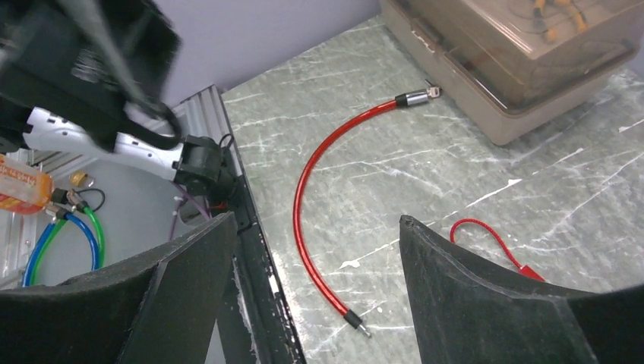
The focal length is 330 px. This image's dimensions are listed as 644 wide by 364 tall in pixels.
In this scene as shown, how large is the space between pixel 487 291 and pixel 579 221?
54.2cm

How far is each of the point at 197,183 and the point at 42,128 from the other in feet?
0.693

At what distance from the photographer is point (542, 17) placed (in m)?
0.425

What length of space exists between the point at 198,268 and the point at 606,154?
637mm

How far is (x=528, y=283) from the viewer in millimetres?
74

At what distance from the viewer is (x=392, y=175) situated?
1.943 ft

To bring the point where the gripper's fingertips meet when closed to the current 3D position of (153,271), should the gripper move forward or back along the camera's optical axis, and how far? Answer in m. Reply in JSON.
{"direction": "back", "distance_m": 0.066}

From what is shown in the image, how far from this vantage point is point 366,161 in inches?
24.28

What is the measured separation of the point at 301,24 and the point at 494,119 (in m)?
0.482

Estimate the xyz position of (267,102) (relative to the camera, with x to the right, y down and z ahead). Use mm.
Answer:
(-136, -176, 745)

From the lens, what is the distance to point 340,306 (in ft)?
1.656

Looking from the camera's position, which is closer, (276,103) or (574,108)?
(574,108)

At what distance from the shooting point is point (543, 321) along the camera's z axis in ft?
0.159

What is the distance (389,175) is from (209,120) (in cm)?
43.8

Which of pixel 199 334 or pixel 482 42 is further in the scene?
pixel 482 42

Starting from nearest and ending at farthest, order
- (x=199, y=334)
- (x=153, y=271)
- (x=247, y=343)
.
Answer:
(x=153, y=271) < (x=199, y=334) < (x=247, y=343)

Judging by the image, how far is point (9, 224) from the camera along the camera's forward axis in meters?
0.783

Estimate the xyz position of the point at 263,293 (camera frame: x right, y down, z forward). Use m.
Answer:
(-0.108, 0.191, 0.556)

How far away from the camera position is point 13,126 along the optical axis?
42.2 centimetres

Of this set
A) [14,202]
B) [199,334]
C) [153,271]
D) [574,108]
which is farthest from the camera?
[14,202]

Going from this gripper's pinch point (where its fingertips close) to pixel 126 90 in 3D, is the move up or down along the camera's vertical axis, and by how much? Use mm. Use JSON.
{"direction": "up", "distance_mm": 63}

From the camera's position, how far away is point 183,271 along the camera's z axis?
0.318 ft

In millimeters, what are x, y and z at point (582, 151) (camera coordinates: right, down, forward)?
(412, -47, 528)

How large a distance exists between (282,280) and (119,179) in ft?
1.561

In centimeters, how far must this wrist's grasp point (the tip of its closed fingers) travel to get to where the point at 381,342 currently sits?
40.7

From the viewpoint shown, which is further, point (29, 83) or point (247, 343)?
point (247, 343)

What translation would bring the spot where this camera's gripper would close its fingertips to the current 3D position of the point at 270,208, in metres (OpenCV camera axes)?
(-0.103, 0.034, 0.476)
